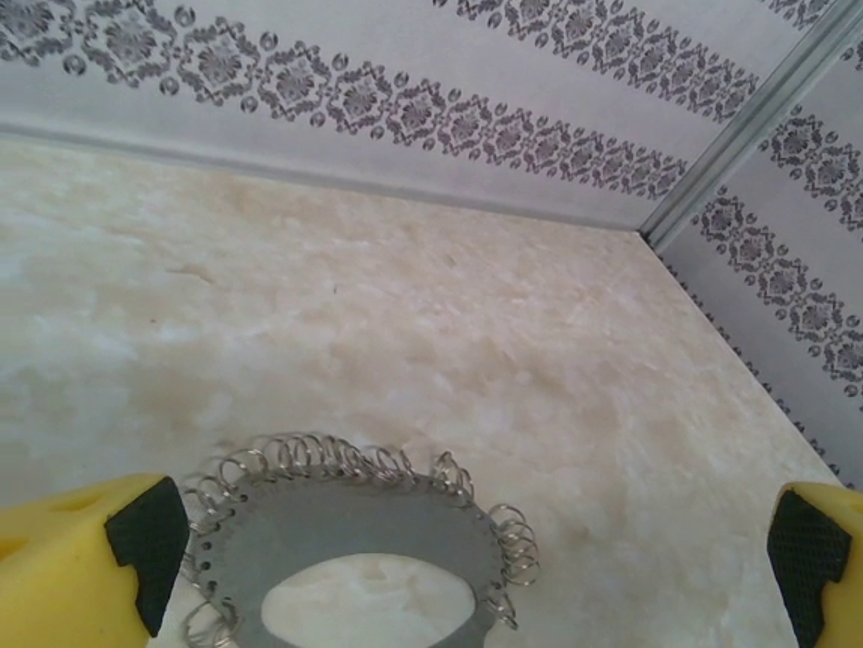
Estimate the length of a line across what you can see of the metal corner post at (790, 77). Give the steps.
Physical size ≈ 4.9 cm
Edges: (778, 66), (807, 92)
Apparent size = √((807 − 778)² + (92 − 66)²) = 39 px
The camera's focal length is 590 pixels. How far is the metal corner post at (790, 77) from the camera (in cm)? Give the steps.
Depth = focal length × physical size / apparent size = 590 × 4.9 / 39 = 74.1 cm
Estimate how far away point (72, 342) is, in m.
0.311
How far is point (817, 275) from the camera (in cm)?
72.1
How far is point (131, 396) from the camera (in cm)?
30.6
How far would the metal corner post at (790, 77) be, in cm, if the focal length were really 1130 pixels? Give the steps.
Depth = focal length × physical size / apparent size = 1130 × 4.9 / 39 = 142.0 cm
